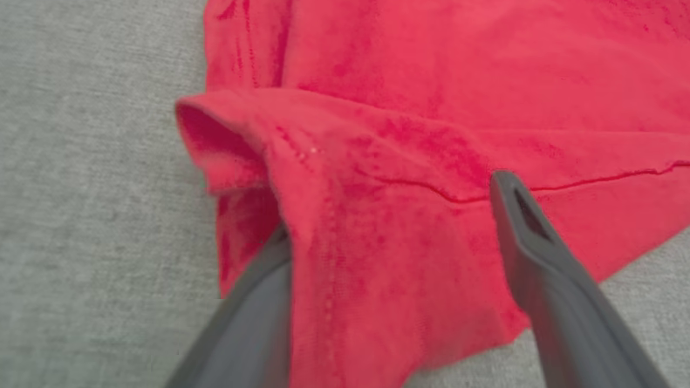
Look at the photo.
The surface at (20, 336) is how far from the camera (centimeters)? roughly 10.9 cm
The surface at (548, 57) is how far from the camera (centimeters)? roughly 20.4 cm
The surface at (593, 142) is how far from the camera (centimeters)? roughly 16.5 cm
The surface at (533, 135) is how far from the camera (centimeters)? roughly 16.4 cm
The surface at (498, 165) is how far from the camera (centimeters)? roughly 15.1 cm
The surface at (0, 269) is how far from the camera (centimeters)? roughly 11.5 cm
